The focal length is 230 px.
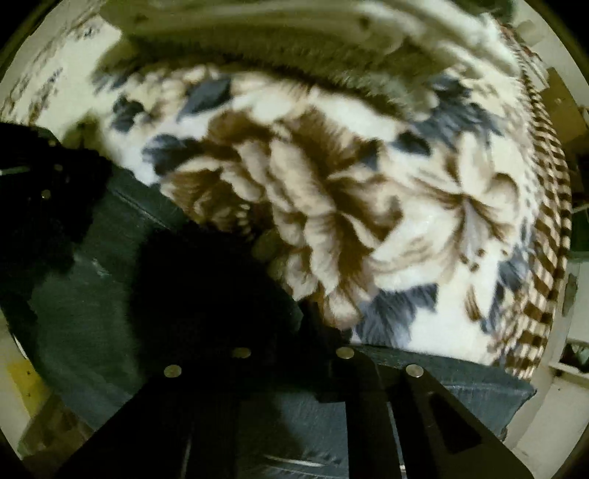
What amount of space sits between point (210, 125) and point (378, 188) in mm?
84

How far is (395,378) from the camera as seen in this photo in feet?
0.207

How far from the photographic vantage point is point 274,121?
0.305ft

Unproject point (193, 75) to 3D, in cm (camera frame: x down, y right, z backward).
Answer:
(-9.8, -5.6, -8.9)

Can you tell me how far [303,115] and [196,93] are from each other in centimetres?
5.8

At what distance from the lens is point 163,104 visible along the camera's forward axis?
88mm

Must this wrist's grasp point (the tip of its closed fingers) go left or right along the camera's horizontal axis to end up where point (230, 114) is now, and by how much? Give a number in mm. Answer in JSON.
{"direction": "left", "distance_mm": 31}

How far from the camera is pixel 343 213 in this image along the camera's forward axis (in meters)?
0.095

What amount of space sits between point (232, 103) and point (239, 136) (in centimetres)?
2.1

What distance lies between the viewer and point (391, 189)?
0.316 ft

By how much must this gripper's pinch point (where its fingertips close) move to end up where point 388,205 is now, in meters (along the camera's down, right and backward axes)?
(-0.057, 0.042, 0.034)

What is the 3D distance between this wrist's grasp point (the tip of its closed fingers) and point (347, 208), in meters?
0.068

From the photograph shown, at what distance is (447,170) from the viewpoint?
0.099 metres

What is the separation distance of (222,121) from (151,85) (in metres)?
0.063

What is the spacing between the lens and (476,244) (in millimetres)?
100

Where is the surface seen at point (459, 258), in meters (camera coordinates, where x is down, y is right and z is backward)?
(0.004, 0.090, -0.099)

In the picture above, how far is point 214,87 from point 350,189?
88mm

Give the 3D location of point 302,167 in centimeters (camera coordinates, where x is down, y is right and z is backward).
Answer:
(-3.6, 0.4, -9.3)

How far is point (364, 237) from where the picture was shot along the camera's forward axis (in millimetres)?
95

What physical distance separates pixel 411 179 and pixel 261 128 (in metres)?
0.076

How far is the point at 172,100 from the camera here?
3.49 inches
